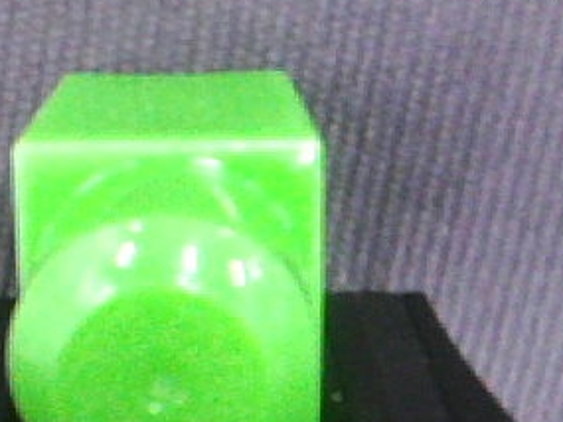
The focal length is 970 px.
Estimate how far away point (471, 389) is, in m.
0.088
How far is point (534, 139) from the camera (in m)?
0.144
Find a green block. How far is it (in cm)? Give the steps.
Location: (166, 350)
Edge pixels: (13, 332), (321, 337)
Size in pixels = √((321 − 13)² + (337 − 332)²) = 308 px
Physical size ≈ 2.8 cm
Distance = focal length × physical size ÷ size in pixels = 970 × 2.8 ÷ 308 = 8.8 cm
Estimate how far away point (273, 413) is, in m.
0.088
